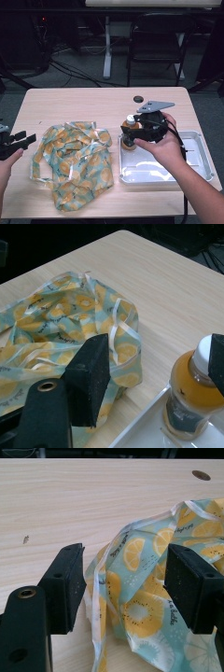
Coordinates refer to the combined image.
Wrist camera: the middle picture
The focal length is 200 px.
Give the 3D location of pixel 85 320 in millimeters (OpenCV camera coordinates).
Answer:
(-38, -23, 308)

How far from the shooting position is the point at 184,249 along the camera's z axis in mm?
1563

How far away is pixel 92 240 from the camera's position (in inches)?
58.60

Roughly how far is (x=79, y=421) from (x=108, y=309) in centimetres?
20.2

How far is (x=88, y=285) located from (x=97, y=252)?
0.28m

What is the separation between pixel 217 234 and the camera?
1.60 meters

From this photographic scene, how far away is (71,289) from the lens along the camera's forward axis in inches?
13.94

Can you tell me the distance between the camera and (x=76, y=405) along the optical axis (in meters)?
0.07

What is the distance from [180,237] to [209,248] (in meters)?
0.32

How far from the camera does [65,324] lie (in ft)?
1.14

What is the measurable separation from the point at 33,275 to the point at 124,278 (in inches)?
8.80

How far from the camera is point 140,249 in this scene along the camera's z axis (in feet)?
1.82

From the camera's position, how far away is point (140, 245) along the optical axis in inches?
22.48

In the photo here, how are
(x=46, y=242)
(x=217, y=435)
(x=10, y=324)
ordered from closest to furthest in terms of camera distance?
(x=217, y=435) → (x=10, y=324) → (x=46, y=242)

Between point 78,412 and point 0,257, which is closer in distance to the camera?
point 78,412

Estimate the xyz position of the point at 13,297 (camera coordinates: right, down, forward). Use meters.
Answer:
(-0.212, -0.085, 0.479)

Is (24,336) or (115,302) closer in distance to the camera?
(115,302)
